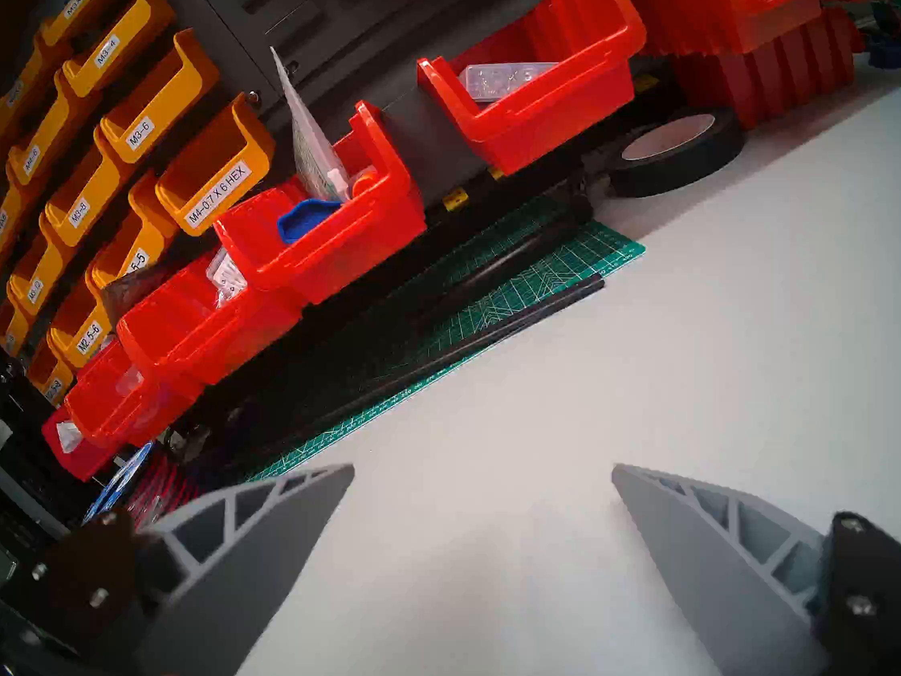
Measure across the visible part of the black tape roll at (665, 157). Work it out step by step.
True size ≈ 10.5 cm
Edges: (610, 177), (740, 126)
Size in the image = √((740 - 610)² + (177 - 126)²) = 140 px
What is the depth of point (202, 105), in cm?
28.8
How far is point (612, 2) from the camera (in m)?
0.16
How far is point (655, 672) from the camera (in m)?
0.09
